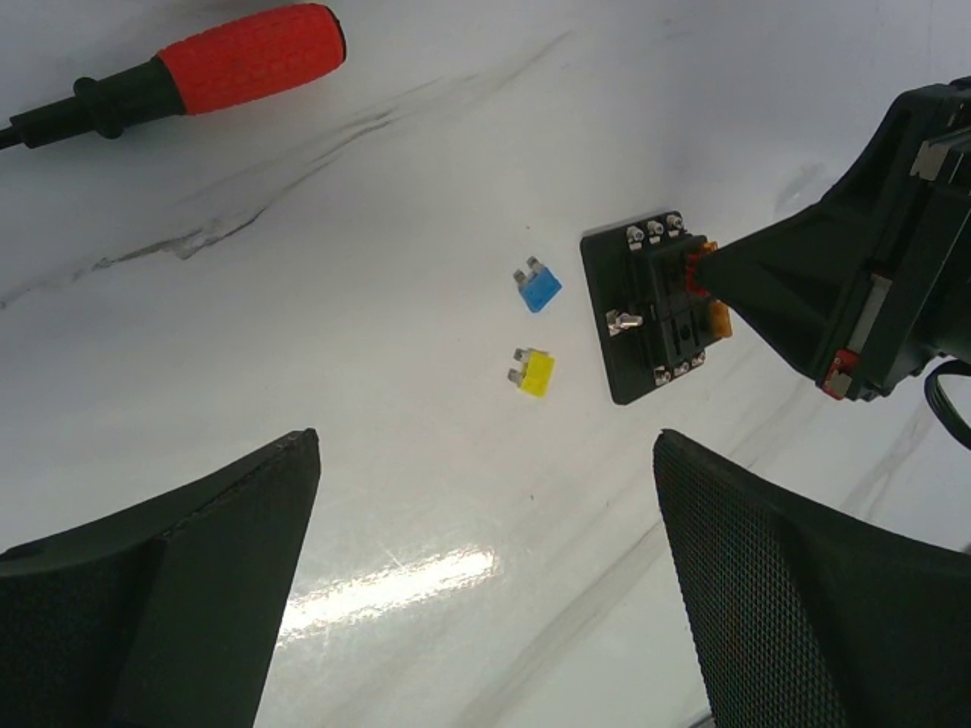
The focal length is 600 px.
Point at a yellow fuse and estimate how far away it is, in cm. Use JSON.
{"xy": [531, 372], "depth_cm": 26.6}
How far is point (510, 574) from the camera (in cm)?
26.9
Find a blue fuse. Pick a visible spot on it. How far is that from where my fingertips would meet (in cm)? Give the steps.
Where the fingertips would meet: at (460, 438), depth ≈ 15.0 cm
Blue fuse: at (536, 287), depth ≈ 26.5 cm
Forward = object depth − fingertip depth = 26.5 − 15.0 = 11.5 cm
Right of the fingertips ≈ 2.9 cm
Down from the fingertips ≈ -5.3 cm
Total distance = √(forward² + right² + down²) = √(11.5² + 2.9² + (-5.3)²) = 13.0 cm
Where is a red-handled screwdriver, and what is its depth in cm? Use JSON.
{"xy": [251, 53], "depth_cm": 17.8}
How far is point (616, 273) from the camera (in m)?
0.288
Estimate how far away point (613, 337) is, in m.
0.289
